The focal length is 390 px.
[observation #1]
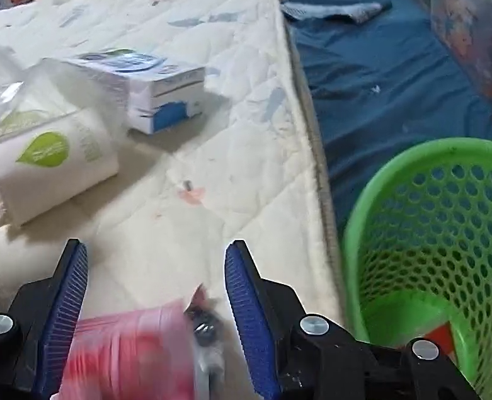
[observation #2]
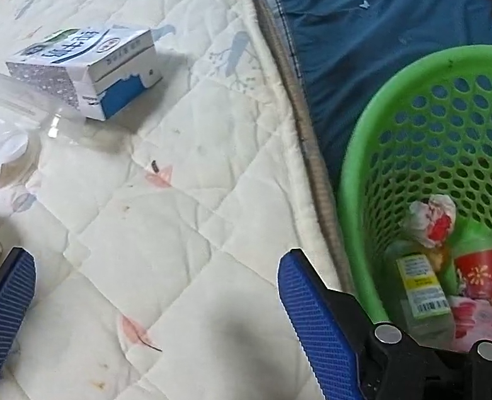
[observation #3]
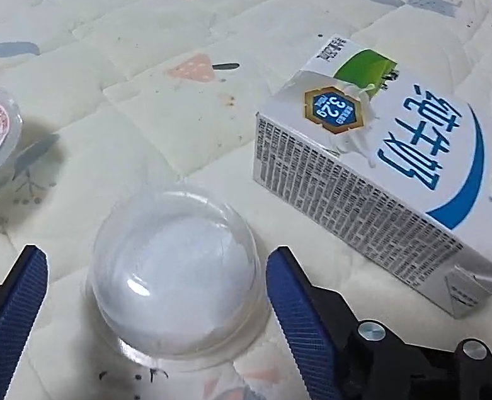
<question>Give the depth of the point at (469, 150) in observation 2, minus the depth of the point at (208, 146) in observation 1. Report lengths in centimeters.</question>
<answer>5</answer>
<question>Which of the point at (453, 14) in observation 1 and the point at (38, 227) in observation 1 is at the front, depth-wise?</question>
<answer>point at (38, 227) in observation 1</answer>
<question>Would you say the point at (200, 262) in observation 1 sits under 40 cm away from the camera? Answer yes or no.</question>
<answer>Yes</answer>
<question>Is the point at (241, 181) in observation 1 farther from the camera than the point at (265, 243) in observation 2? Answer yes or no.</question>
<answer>Yes</answer>
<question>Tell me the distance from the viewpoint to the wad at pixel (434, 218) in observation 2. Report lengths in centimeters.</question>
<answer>37</answer>
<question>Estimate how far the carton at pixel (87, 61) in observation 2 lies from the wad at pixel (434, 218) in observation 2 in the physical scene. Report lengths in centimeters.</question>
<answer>35</answer>
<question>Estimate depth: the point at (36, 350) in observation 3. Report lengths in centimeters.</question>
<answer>12</answer>
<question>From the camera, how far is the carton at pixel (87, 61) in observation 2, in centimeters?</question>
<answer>22</answer>
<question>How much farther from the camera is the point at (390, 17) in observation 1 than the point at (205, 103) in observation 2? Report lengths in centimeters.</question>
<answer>80</answer>
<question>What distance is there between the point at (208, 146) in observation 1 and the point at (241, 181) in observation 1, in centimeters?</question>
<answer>4</answer>
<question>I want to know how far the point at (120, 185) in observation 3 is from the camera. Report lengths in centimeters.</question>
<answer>16</answer>
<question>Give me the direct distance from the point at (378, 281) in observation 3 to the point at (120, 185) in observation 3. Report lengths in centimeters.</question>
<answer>12</answer>
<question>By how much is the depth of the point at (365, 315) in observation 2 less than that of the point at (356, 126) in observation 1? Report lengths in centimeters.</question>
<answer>66</answer>
